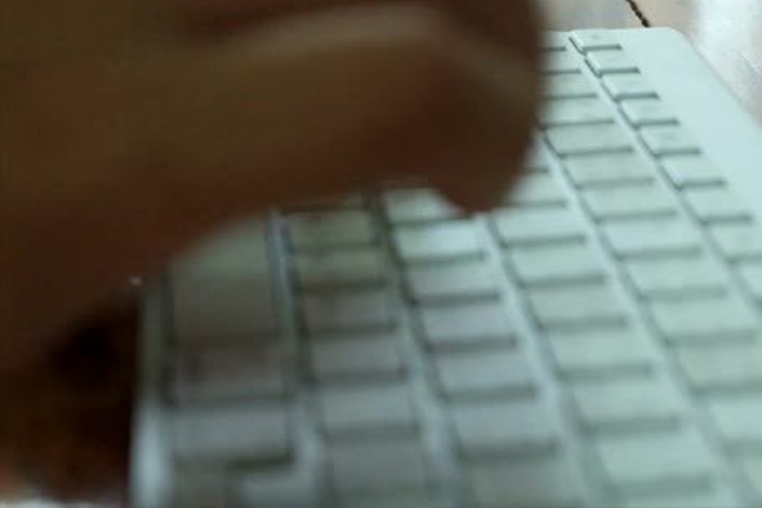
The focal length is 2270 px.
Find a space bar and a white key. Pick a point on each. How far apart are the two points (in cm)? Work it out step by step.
Space bar: at (224, 286), depth ≈ 34.1 cm
White key: at (655, 462), depth ≈ 30.4 cm
Offset across the image ≈ 6.6 cm
Depth offset = 34.1 - 30.4 = 3.7 cm
Total distance = √(offset across the image² + depth offset²) = √(6.6² + 3.7²) = 7.6 cm
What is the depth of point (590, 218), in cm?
37.2
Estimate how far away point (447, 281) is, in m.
0.349
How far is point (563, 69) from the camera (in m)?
0.440
